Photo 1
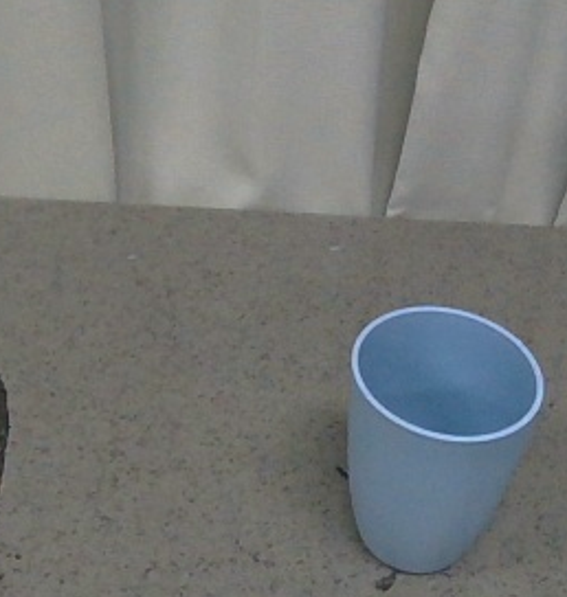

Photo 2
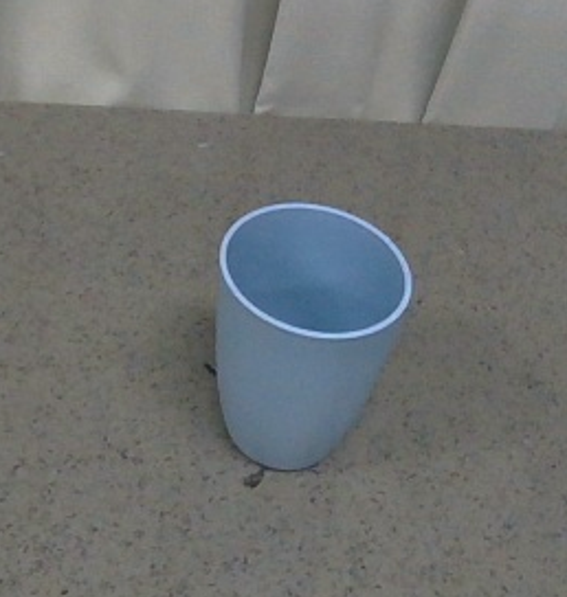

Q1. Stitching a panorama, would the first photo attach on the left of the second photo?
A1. yes

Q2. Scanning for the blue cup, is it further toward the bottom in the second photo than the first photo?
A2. no

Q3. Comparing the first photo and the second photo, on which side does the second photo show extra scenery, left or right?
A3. right

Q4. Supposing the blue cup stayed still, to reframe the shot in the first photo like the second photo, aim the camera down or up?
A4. down

